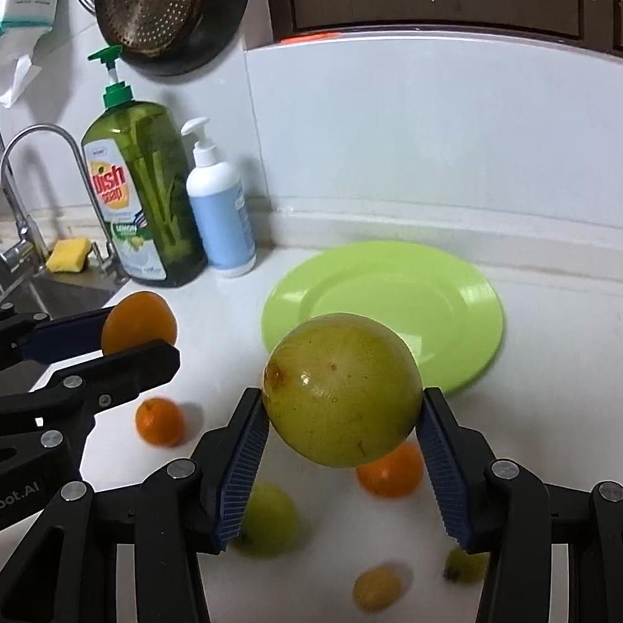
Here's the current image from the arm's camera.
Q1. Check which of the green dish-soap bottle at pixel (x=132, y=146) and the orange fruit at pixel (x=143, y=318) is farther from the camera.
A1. The green dish-soap bottle

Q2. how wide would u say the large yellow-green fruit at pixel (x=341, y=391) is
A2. 44 millimetres

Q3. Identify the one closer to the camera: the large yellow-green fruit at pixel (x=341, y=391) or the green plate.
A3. The large yellow-green fruit

